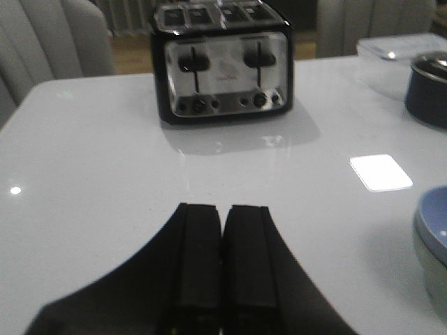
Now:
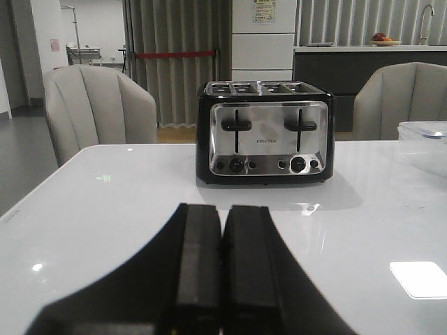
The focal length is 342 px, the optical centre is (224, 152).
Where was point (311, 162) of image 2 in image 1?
[273, 97]
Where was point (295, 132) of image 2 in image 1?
[255, 69]
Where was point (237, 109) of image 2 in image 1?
[193, 47]
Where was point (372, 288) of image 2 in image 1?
[324, 224]
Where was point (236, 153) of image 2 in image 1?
[197, 93]
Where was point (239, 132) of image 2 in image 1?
[198, 71]
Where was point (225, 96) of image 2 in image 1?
[178, 31]
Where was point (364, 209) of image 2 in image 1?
[321, 140]
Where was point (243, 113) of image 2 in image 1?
[200, 50]
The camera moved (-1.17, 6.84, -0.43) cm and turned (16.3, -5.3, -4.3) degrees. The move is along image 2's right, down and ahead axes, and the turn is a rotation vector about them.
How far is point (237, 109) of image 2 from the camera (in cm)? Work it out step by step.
Match in image 1: (193, 47)
Lens distortion: small
Corrected for the turn = (193, 47) rotated by (-16.3, 5.3, 4.3) degrees = (230, 147)
Disparity in y = 147 − 109 = 38 px
Pixels from centre = 147 − 152 = -5 px
Depth = (focal length × move down − pixels from centre × move ahead) ÷ disparity = (342 × 6.84 − (-5) × (-0.43)) ÷ 38 = (2339.28 − 2.15) ÷ 38 = 2337.13 ÷ 38 = 61.5 cm
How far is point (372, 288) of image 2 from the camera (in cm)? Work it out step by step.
Match in image 1: (324, 224)
Lens distortion: small
Corrected for the turn = (324, 224) rotated by (-16.3, 5.3, 4.3) degrees = (363, 350)
Disparity in y = 350 − 288 = 62 px
Pixels from centre = 350 − 152 = 198 px
Depth = (focal length × move down − pixels from centre × move ahead) ÷ disparity = (342 × 6.84 − 198 × (-0.43)) ÷ 62 = (2339.28 − (-85.14)) ÷ 62 = 2424.42 ÷ 62 = 39.1 cm
